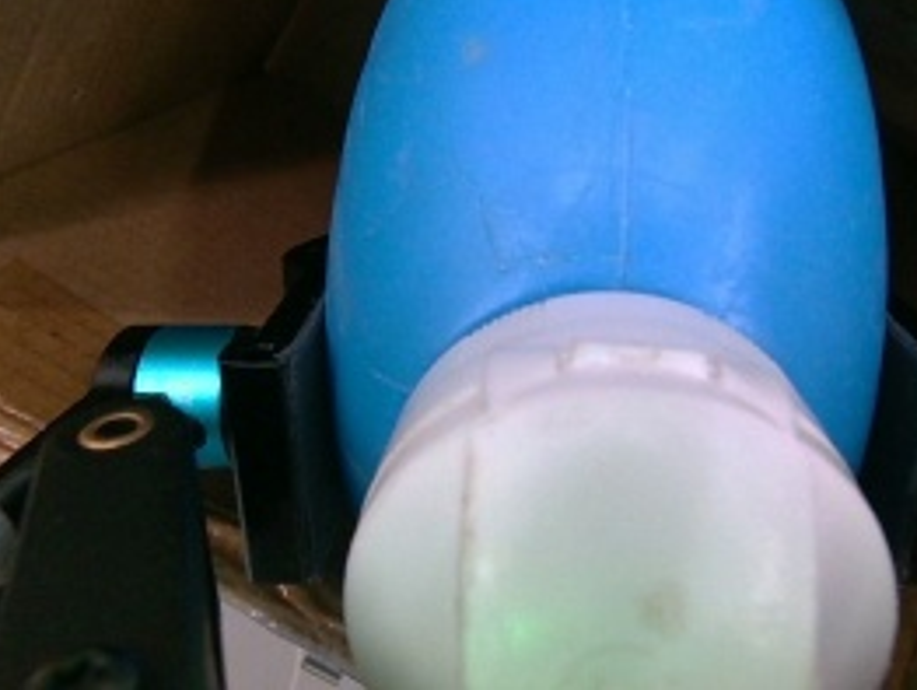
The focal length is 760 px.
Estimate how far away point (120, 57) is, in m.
0.123
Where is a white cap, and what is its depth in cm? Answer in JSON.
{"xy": [617, 541], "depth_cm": 5.1}
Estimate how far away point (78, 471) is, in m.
0.063
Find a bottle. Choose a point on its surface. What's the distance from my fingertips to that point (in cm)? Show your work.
Where the fingertips would meet: at (572, 320), depth: about 11.4 cm
Bottle: at (607, 257), depth: about 7.0 cm
Forward = object depth - fingertip depth = 7.0 - 11.4 = -4.4 cm
Right of the fingertips: about 0.0 cm
Down from the fingertips: about -0.9 cm
Total distance = sqrt(forward^2 + right^2 + down^2) = sqrt((-4.4)^2 + 0.0^2 + (-0.9)^2) = 4.5 cm
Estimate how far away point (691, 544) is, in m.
0.050
